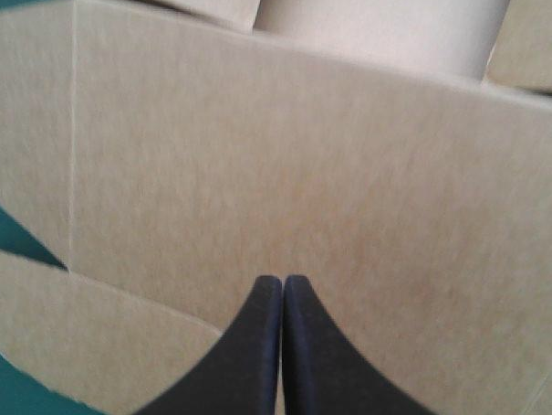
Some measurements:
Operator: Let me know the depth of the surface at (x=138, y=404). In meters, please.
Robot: 0.294 m
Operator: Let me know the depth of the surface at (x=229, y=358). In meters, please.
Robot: 0.080 m
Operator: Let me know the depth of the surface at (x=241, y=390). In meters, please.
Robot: 0.070 m
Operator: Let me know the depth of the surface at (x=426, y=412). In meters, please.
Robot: 0.065 m
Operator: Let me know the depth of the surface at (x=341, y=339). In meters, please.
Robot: 0.089 m
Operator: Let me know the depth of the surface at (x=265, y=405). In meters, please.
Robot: 0.066 m
